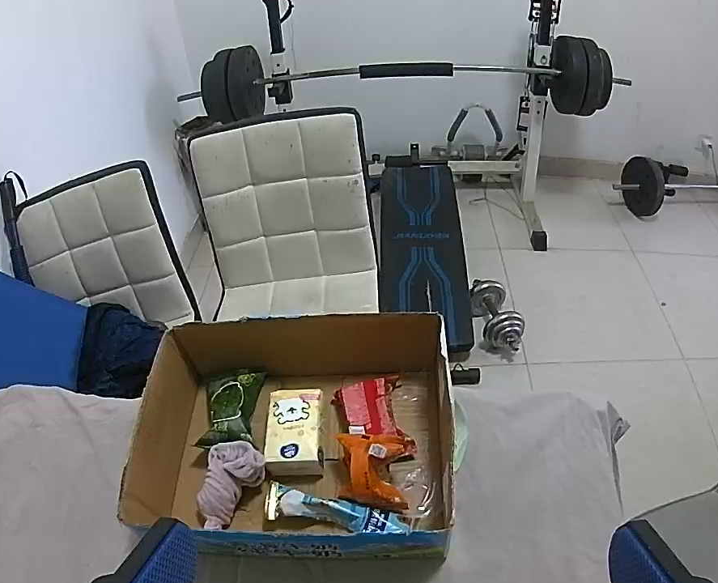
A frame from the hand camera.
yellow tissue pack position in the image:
(294, 434)
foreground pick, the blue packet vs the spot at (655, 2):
the blue packet
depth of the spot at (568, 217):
201.1 centimetres
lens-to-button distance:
not in the image
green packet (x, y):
(233, 403)
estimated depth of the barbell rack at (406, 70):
168.9 centimetres
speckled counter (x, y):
not found
